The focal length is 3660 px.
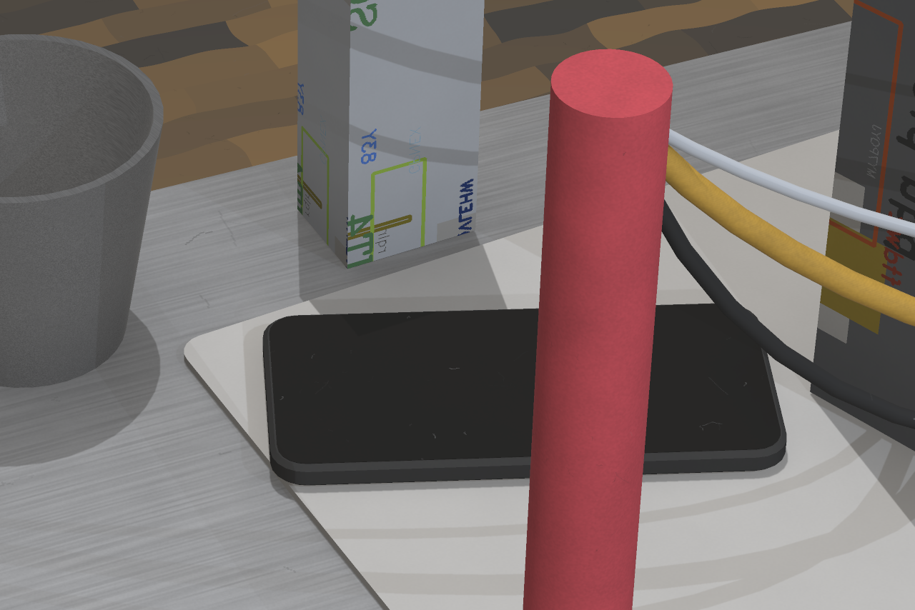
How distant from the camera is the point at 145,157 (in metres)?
1.09

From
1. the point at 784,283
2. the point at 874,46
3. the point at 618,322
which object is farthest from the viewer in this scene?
the point at 784,283

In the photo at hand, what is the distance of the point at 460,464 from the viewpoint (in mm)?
1090

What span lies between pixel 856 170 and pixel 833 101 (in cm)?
19.3

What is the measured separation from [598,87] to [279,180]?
1.435 ft

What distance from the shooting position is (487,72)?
9.616ft

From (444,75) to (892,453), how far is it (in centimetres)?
18.5

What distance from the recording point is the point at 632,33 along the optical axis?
2.98 m

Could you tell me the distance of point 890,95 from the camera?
1051 millimetres

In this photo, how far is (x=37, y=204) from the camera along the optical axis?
1.07 meters

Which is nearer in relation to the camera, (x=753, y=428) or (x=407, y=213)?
(x=753, y=428)

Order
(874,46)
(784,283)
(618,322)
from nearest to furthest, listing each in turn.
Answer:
(618,322) → (874,46) → (784,283)

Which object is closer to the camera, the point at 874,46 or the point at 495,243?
the point at 874,46

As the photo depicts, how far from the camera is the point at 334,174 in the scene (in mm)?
1167

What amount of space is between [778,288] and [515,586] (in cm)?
16.9

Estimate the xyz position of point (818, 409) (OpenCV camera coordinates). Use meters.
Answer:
(0.111, 0.032, 1.127)

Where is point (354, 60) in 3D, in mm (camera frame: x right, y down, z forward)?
(-32, -76, 1131)

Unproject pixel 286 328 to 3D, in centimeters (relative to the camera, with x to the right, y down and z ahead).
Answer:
(-5.3, 0.7, 113.8)

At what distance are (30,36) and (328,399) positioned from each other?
14.9 cm

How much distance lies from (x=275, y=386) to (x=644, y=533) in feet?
0.41

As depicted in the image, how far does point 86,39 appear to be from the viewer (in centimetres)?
295.2

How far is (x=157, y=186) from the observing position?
279.5 centimetres
